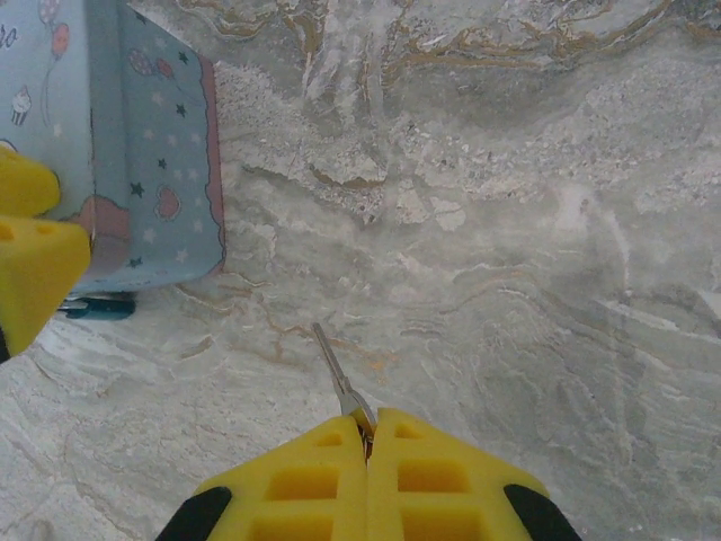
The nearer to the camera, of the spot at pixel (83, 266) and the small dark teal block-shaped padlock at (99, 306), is the spot at pixel (83, 266).
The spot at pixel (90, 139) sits 7 inches from the camera.
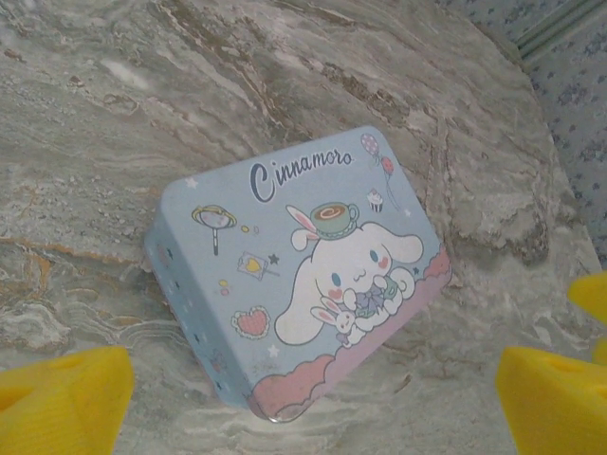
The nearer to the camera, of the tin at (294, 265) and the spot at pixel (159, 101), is the tin at (294, 265).
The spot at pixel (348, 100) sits 15 inches from the camera.
